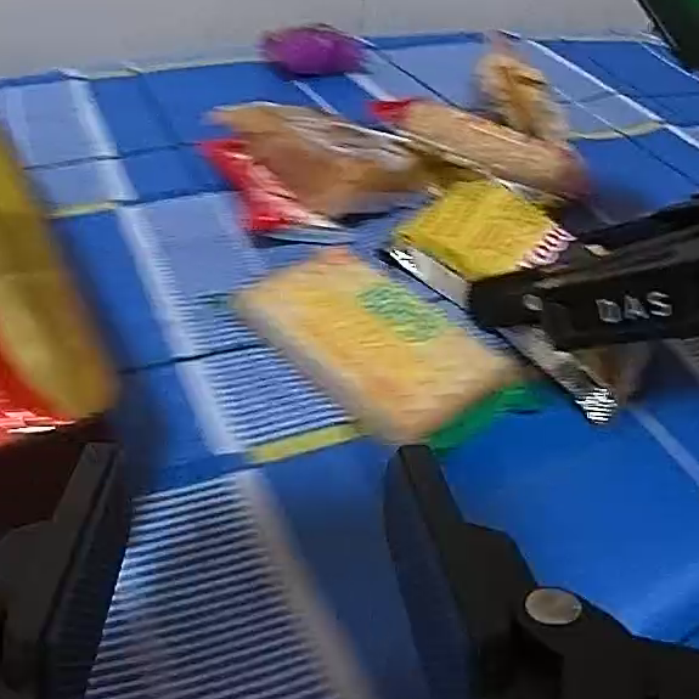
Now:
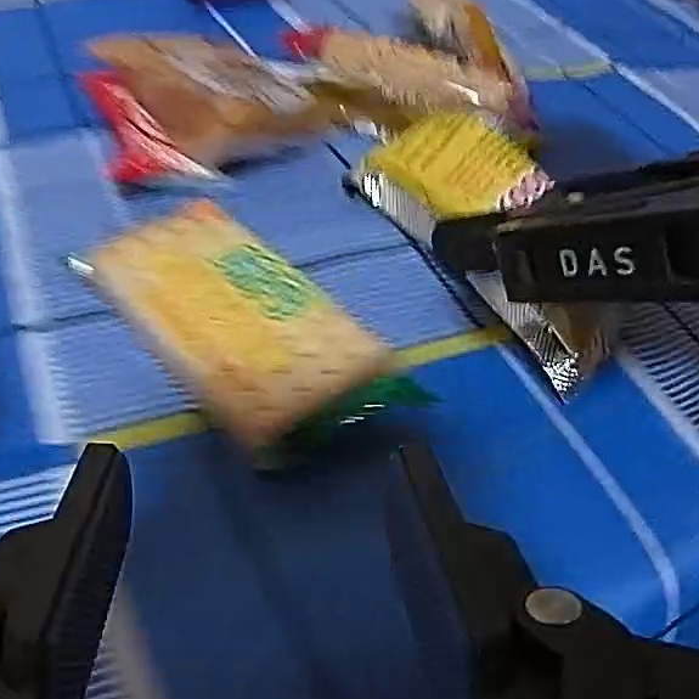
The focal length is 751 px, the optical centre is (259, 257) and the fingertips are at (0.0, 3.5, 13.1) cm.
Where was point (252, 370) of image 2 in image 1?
[400, 383]
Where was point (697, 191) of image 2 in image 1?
out of view
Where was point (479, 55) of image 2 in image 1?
[520, 126]
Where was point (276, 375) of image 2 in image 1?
[420, 386]
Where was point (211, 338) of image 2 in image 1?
[362, 358]
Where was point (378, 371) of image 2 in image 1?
[501, 381]
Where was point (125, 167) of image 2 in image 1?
[255, 220]
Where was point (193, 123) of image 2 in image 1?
[314, 181]
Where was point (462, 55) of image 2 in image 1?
[509, 125]
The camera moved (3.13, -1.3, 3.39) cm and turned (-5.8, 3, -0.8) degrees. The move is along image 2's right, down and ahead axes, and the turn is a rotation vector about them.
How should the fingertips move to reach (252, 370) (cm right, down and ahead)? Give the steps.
Match in image 1: (400, 383)
Lens distortion: small
Corrected for the turn = (400, 383) rotated by (5.8, -3, 0.8) degrees = (357, 307)
Parallax in x = 357 − 252 = 105 px
Pixels from centre = 357 − 259 = 98 px
Depth = (focal length × move right − pixels from centre × move ahead) / parallax = (751 × 3.13 − 98 × 3.39) / 105 = (2350.63 − 332.22) / 105 = 2018.41 / 105 = 19.2 cm
Right of the camera = (x − centre x) × depth / focal length = (252 − 259) × 19.2 / 751 = -0.2 cm
Down from the camera = (y − centre y) × depth / focal length = (370 − 257) × 19.2 / 751 = 2.9 cm
Offset = (right, down, depth) − fingertips = (-0.2, 2.9, 19.2) − (0.0, 3.5, 13.1) = (-0.2, -0.6, 6.1) cm
Between the fingers? no
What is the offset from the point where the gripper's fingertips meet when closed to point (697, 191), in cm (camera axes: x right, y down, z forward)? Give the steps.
Match in image 1: out of view, so can't triangulate
Depth ≈ 14.9 cm
Right of the camera ≈ 9.9 cm
Down from the camera ≈ -1.5 cm
Offset = (right, down, depth) − fingertips = (9.9, -1.5, 14.9) − (0.0, 3.5, 13.1) = (9.9, -5.0, 1.8) cm
Between the fingers? no
